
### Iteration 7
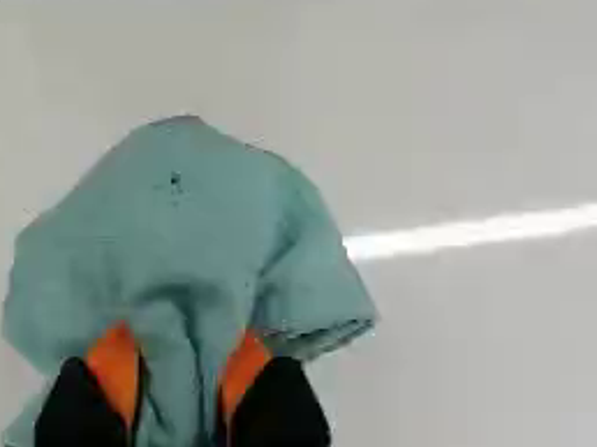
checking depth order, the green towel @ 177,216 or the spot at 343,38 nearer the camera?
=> The green towel @ 177,216
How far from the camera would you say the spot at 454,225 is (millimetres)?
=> 367 millimetres
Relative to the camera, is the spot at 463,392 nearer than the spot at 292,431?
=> No

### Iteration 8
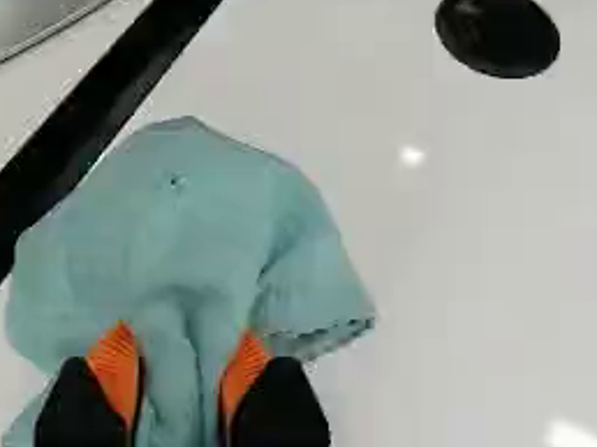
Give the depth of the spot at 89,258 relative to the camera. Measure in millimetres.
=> 139 millimetres
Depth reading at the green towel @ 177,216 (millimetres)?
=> 140 millimetres

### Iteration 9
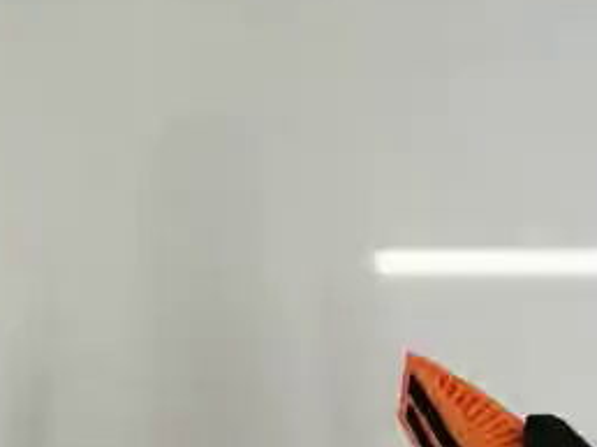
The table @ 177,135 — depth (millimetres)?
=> 356 millimetres

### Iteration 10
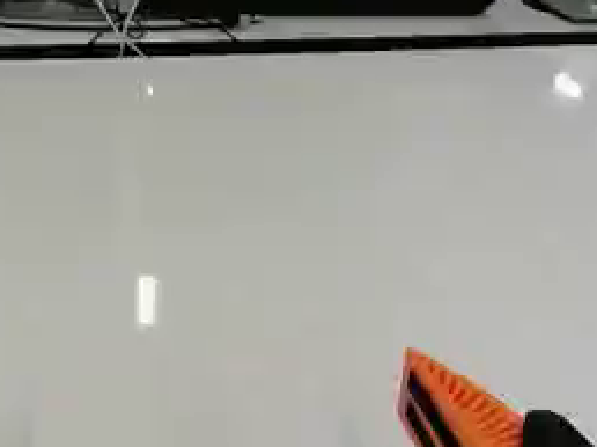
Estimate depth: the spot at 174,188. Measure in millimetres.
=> 403 millimetres
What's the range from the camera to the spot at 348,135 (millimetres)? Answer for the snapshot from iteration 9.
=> 382 millimetres
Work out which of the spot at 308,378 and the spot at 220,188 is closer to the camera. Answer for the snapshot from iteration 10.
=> The spot at 308,378
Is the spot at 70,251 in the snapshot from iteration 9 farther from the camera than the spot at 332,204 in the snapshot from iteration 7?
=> No
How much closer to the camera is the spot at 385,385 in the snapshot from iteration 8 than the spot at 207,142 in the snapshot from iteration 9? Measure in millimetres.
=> 57 millimetres
